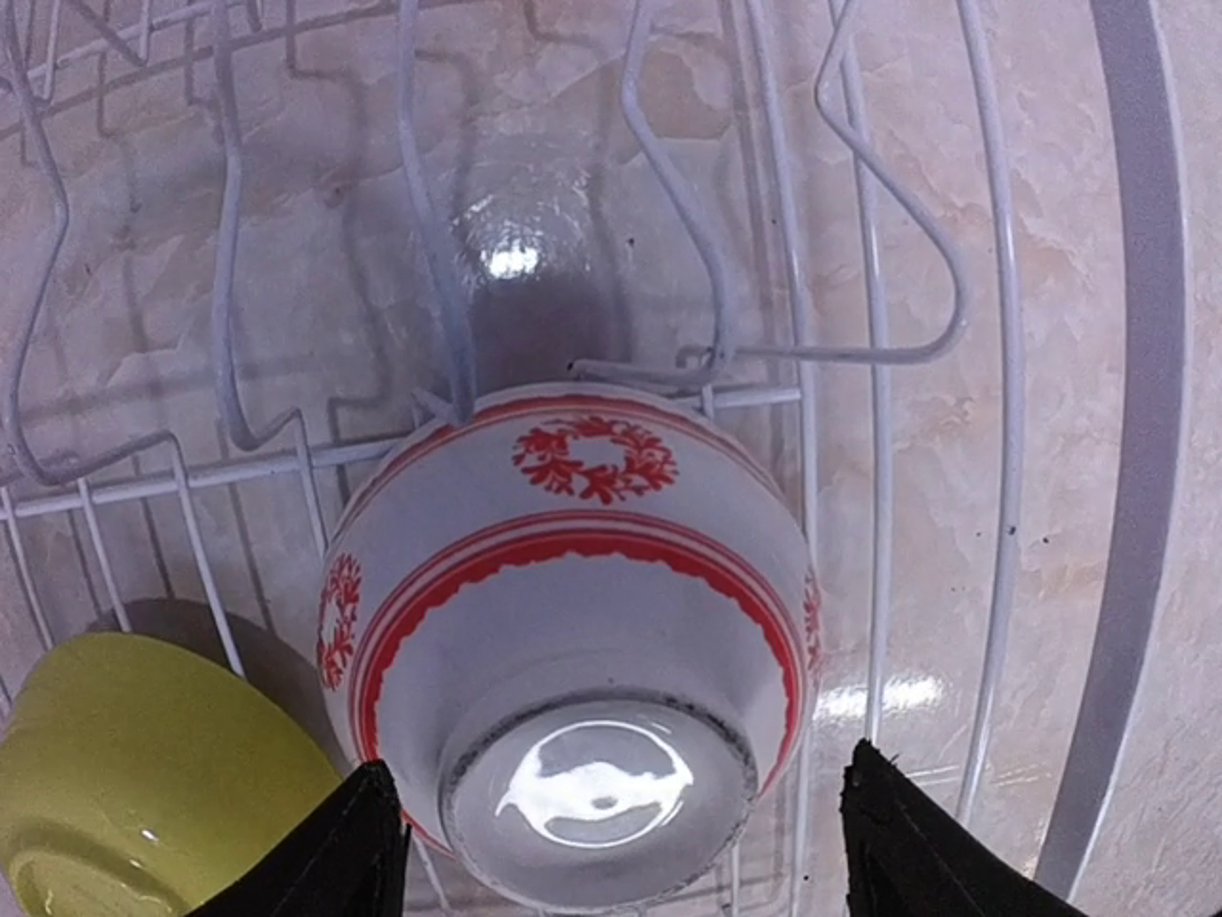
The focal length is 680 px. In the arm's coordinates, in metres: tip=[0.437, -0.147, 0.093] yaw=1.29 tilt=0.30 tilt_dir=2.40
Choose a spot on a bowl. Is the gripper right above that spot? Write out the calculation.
Bowl: at (569, 606)
Spot straight below the gripper: (621, 793)
Error right in the image ≈ -0.005 m
Error up in the image ≈ 0.029 m
Image right, in the arm's axes = (cos(yaw), sin(yaw)) = (cos(1.29), sin(1.29)) = (0.277, 0.961)
Image up, in the arm's axes = (-sin(yaw), cos(yaw)) = (-0.961, 0.277)
Move = error right · image right + error up · image up = -0.005 · (0.277, 0.961) + 0.029 · (-0.961, 0.277) = (-0.029, 0.003) m
Target = tip + move = (0.437, -0.147) + (-0.029, 0.003) = (0.408, -0.144) m
Length of the move = √((-0.029)² + 0.003²) = 0.029 m
Lined up (within 0.02 m)? 0.029 ≥ 0.02, so no
